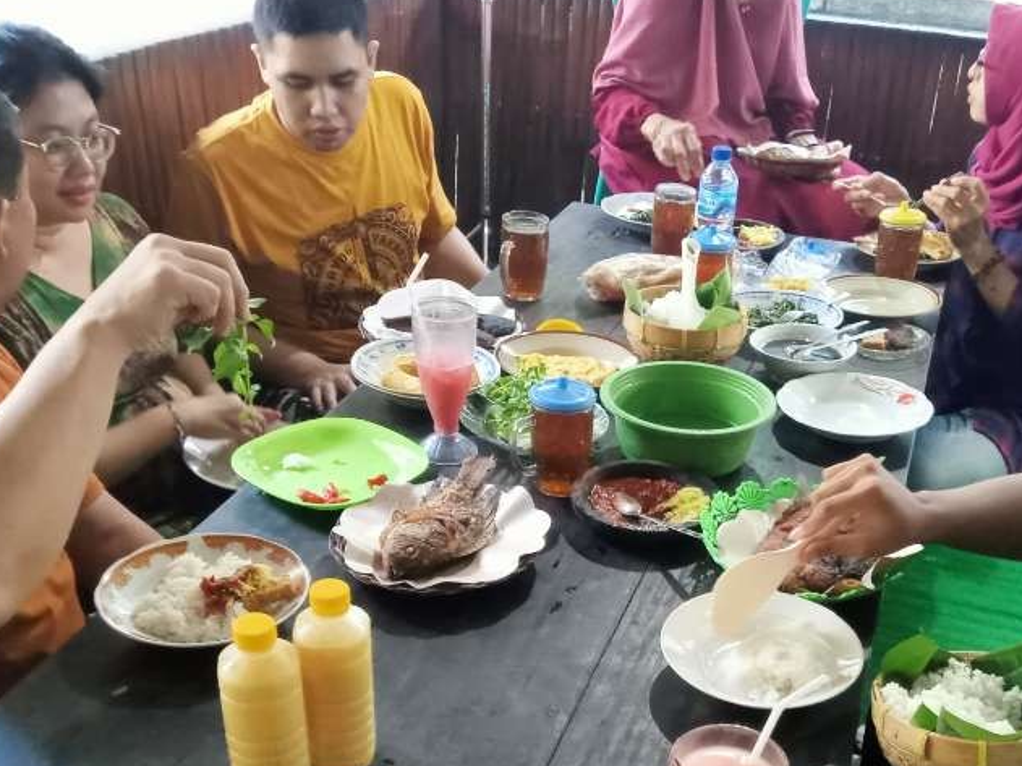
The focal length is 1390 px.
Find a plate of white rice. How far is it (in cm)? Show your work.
Position in the image: (180, 596)
Endpoints: (94, 603), (306, 569)
Apparent size = sqrt((306 - 94)^2 + (603 - 569)^2) = 215 px
Actual size ≈ 19.2 cm
Depth = focal length * actual size / apparent size = 1390 * 19.2 / 215 = 124.1 cm
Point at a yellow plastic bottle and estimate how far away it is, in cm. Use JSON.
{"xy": [264, 718], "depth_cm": 99.4}
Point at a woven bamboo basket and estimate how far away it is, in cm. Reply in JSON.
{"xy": [964, 765], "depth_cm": 110.1}
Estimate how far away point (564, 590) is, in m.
1.33
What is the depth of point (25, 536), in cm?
112.1
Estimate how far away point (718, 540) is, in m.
1.37
